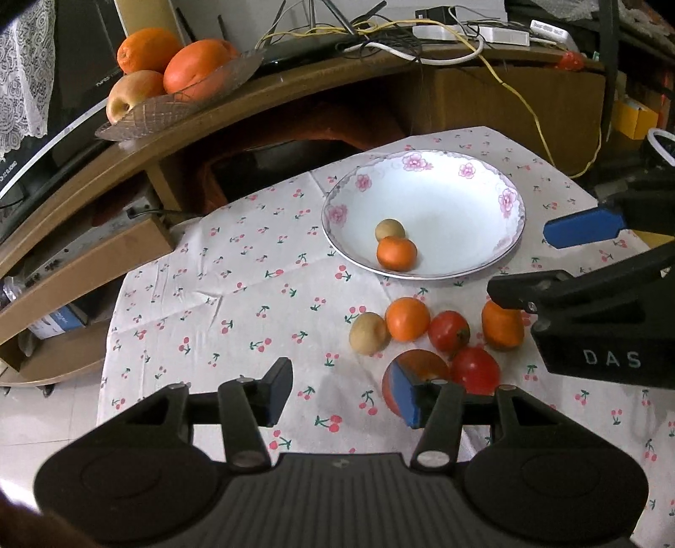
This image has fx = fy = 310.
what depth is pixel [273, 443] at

The camera is 19.2 cm from pixel [273, 443].

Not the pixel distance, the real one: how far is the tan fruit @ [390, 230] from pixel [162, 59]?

Around 36.0 cm, point to point.

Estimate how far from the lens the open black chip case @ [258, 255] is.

I can't find the open black chip case in this picture.

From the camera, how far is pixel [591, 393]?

That's 15.7 cm.

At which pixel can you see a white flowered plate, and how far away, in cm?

[511, 198], 24.7 cm

